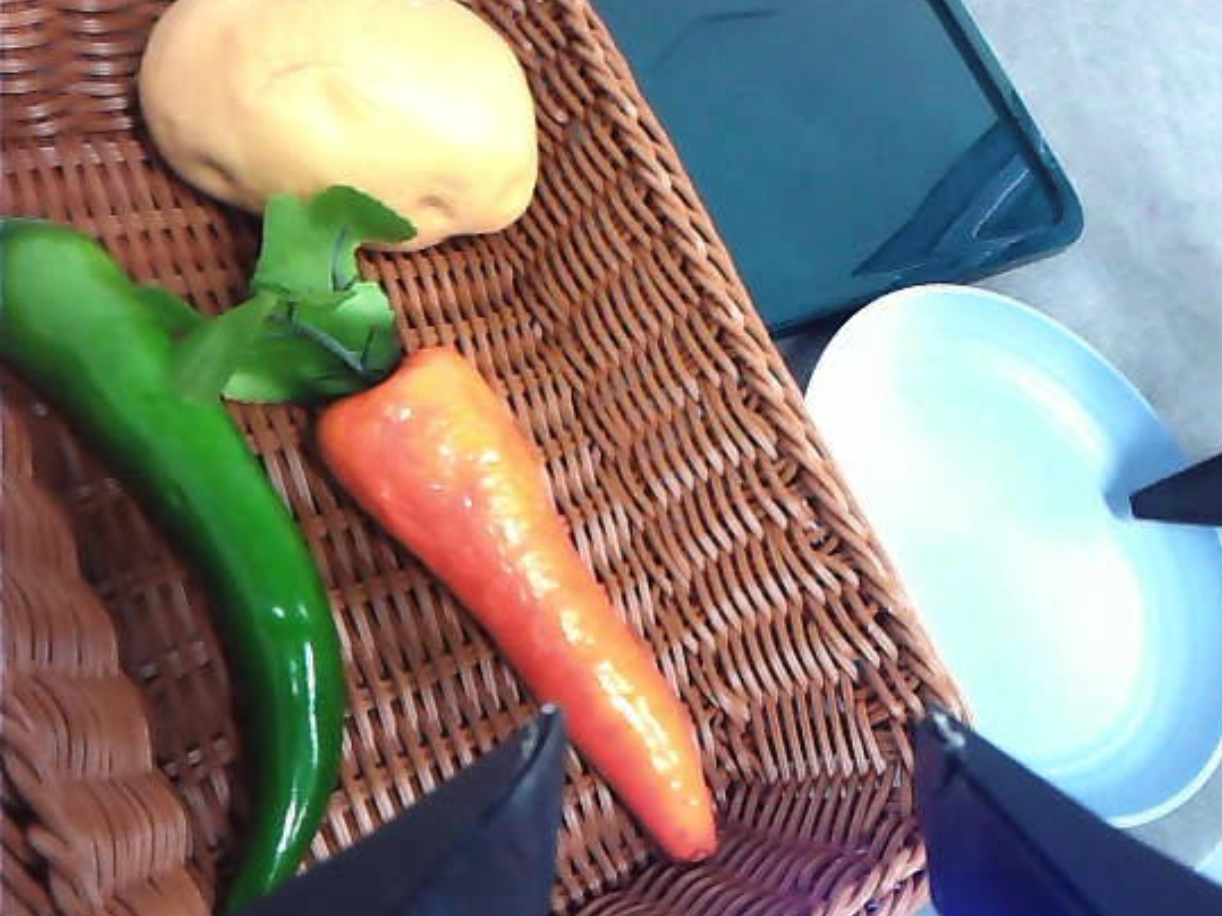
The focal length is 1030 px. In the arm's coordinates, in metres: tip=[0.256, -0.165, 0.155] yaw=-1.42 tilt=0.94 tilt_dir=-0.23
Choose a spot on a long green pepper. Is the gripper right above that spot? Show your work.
Long green pepper: at (193, 499)
Spot straight below the gripper: (471, 901)
Error right in the image ≈ -0.076 m
Error up in the image ≈ 0.069 m
Image right, in the arm's axes = (cos(yaw), sin(yaw)) = (cos(-1.42), sin(-1.42)) = (0.150, -0.989)
Image up, in the arm's axes = (-sin(yaw), cos(yaw)) = (0.989, 0.150)
Move = error right × image right + error up × image up = -0.076 × (0.150, -0.989) + 0.069 × (0.989, 0.150) = (0.057, 0.086) m
New position = tip + move = (0.256, -0.165) + (0.057, 0.086) = (0.313, -0.079) m
Length of the move = √(0.057² + 0.086²) = 0.103 m
Lined up (within 0.02 m)? 0.103 ≥ 0.02, so no
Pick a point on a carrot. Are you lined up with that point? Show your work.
Carrot: at (511, 583)
Spot straight below the gripper: (471, 901)
Error right in the image ≈ -0.008 m, after correcting for the viewing angle (in raw pixels, the point is right of the landing spot)
Error up in the image ≈ 0.066 m
Image right, in the arm's axes = (cos(yaw), sin(yaw)) = (cos(-1.42), sin(-1.42)) = (0.150, -0.989)
Image up, in the arm's axes = (-sin(yaw), cos(yaw)) = (0.989, 0.150)
Move = error right × image right + error up × image up = -0.008 × (0.150, -0.989) + 0.066 × (0.989, 0.150) = (0.064, 0.018) m
New position = tip + move = (0.256, -0.165) + (0.064, 0.018) = (0.320, -0.147) m
Length of the move = √(0.064² + 0.018²) = 0.066 m
Lined up (within 0.02 m)? 0.066 ≥ 0.02, so no
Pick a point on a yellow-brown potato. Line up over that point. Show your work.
Yellow-brown potato: at (343, 105)
Spot straight below the gripper: (471, 901)
Error right in the image ≈ -0.067 m
Error up in the image ≈ 0.159 m
Image right, in the arm's axes = (cos(yaw), sin(yaw)) = (cos(-1.42), sin(-1.42)) = (0.150, -0.989)
Image up, in the arm's axes = (-sin(yaw), cos(yaw)) = (0.989, 0.150)
Move = error right × image right + error up × image up = -0.067 × (0.150, -0.989) + 0.159 × (0.989, 0.150) = (0.147, 0.090) m
New position = tip + move = (0.256, -0.165) + (0.147, 0.090) = (0.403, -0.075) m
Length of the move = √(0.147² + 0.090²) = 0.172 m
Lined up already (within 0.02 m)? 0.172 ≥ 0.02, so no
